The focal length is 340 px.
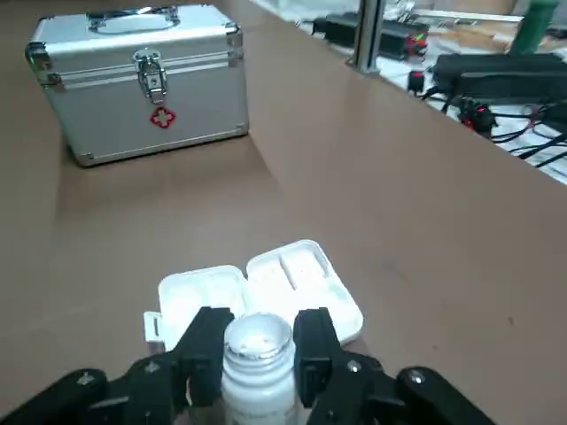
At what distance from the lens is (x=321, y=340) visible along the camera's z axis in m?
0.119

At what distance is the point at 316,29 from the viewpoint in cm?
99.2

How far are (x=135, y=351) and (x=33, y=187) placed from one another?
304mm

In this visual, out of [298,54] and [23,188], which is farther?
[298,54]

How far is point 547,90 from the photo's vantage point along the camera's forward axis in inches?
24.01

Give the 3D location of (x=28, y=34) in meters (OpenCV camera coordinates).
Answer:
(-0.736, -0.519, 0.974)

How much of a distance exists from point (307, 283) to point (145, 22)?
37.4 centimetres

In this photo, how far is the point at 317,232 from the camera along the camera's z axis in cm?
38.2

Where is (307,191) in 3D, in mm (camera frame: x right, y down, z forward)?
(27, -31, 436)

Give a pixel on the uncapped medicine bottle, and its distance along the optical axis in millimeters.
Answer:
[259, 355], 114 millimeters

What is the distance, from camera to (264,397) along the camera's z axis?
0.373ft

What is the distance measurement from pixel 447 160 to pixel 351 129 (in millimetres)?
156

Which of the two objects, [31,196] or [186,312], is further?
[31,196]

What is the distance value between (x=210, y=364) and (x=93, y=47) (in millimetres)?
417

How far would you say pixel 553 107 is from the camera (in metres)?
0.572

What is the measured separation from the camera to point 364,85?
2.268 ft

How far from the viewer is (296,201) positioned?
1.384 ft

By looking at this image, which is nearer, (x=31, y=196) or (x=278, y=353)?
(x=278, y=353)
